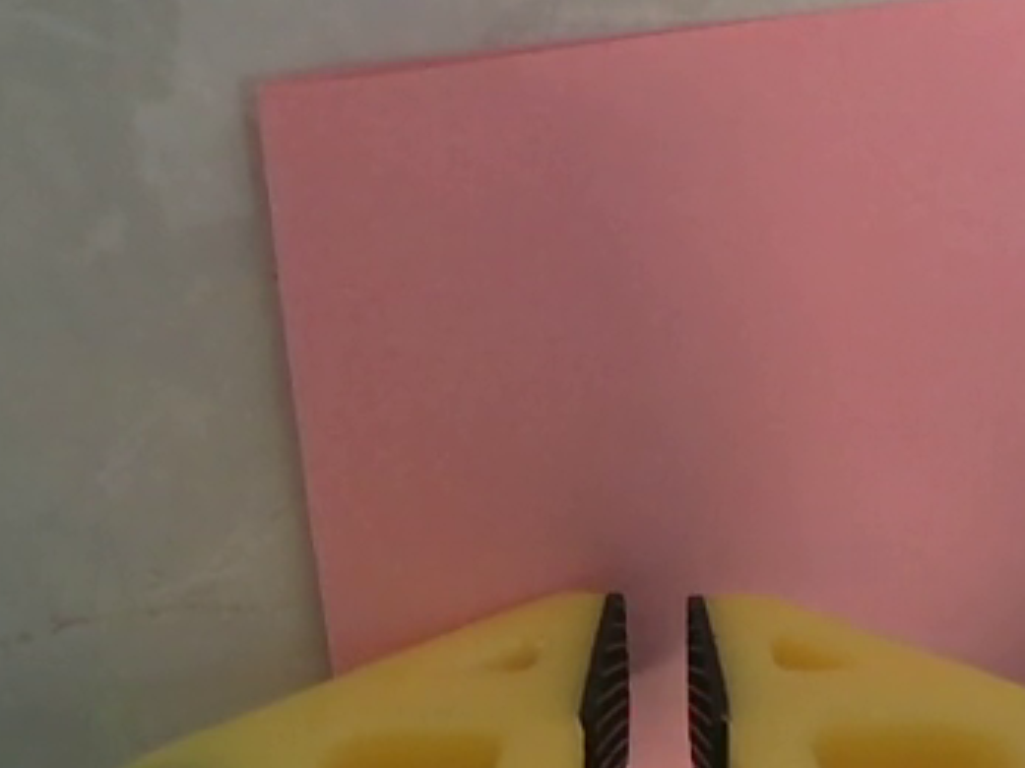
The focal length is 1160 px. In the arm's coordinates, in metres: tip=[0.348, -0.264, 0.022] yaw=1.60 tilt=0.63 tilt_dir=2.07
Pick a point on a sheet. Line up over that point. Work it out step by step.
Sheet: pixel (751, 329)
Where the gripper would land: (642, 641)
Gap right in the image ≈ 0.011 m
Gap up in the image ≈ 0.025 m
Image right, in the arm's axes = (cos(yaw), sin(yaw)) = (cos(1.60), sin(1.60)) = (-0.029, 1.000)
Image up, in the arm's axes = (-sin(yaw), cos(yaw)) = (-1.000, -0.029)
Move = gap right × image right + gap up × image up = 0.011 × (-0.029, 1.000) + 0.025 × (-1.000, -0.029) = (-0.025, 0.010) m
Goal = tip + move = (0.348, -0.264) + (-0.025, 0.010) = (0.323, -0.254) m
Length of the move = √((-0.025)² + 0.010²) = 0.027 m
Lined up already (within 0.02 m)? 0.027 ≥ 0.02, so no
